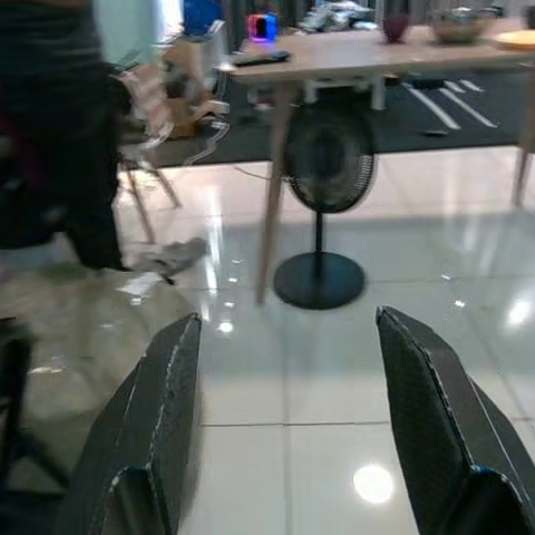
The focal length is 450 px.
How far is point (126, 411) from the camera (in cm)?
7.5
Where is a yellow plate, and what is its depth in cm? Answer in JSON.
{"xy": [526, 39], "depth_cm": 99.9}
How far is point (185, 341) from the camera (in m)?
0.10
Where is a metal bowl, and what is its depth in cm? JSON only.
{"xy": [461, 25], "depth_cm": 111.2}
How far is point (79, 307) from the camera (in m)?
0.91
